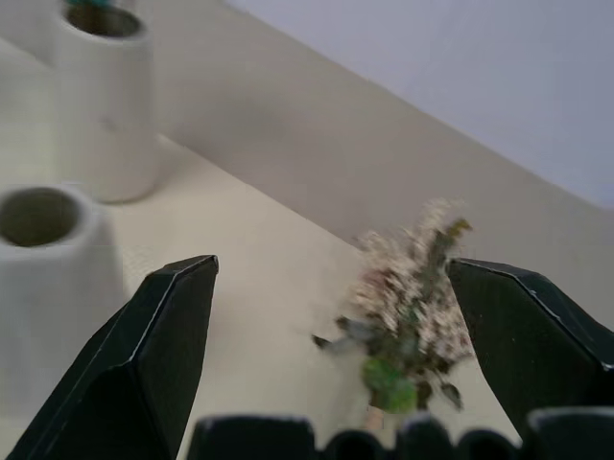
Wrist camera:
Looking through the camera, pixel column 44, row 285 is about 14.0 cm away.
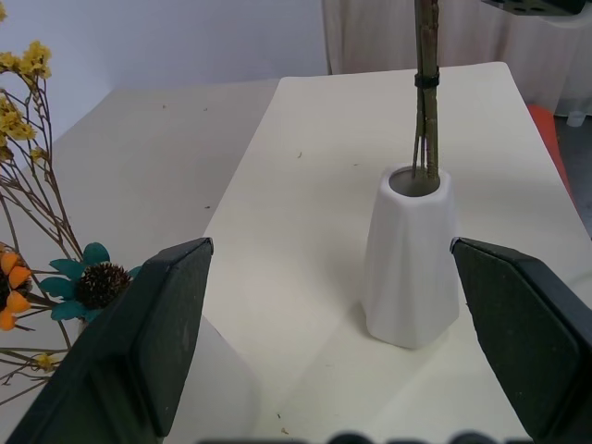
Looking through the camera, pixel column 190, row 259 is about 8.6 cm away.
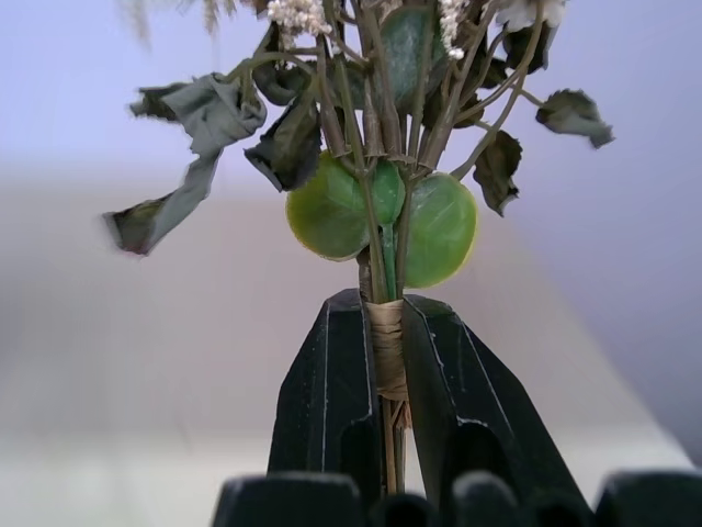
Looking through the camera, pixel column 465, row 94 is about 10.5 cm away.
